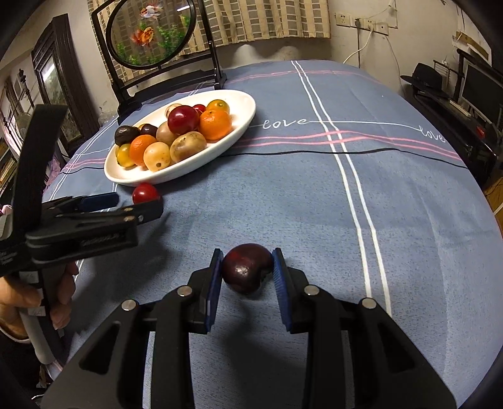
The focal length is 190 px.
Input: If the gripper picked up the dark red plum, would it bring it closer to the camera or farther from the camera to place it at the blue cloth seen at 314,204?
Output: farther
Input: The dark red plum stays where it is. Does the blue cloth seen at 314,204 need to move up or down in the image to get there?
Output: down
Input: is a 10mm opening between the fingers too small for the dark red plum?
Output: yes
